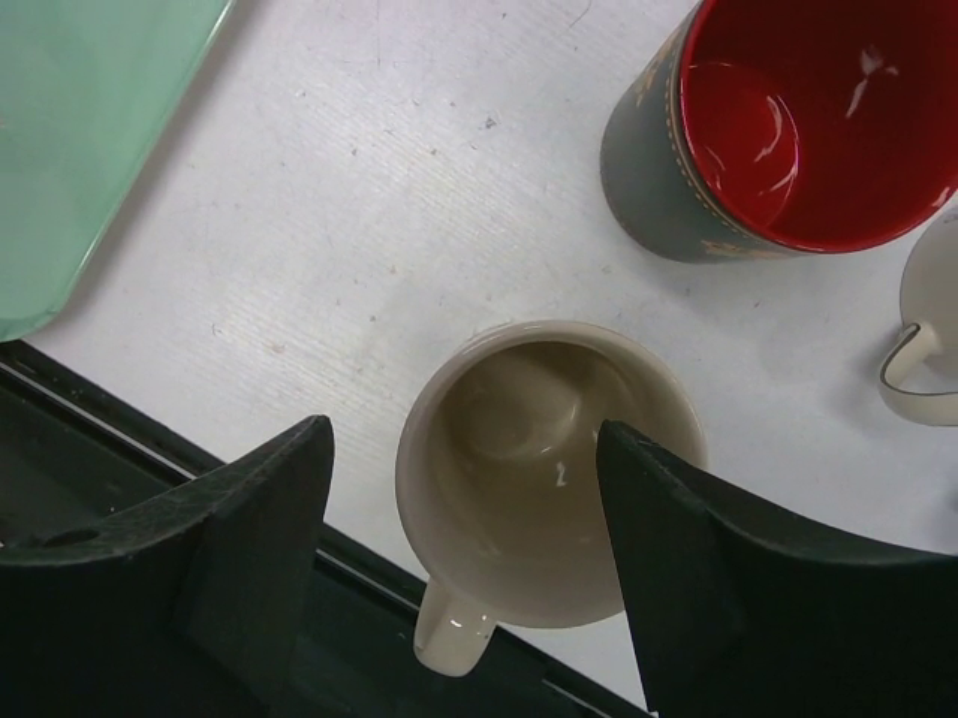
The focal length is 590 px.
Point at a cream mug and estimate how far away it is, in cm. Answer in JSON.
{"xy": [500, 455], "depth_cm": 29.7}
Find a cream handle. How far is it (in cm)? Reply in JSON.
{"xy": [454, 628], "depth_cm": 19.0}
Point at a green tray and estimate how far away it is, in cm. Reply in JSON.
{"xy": [95, 71], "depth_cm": 28.2}
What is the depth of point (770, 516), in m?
0.08
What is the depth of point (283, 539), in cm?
11.0
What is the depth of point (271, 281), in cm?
29.9
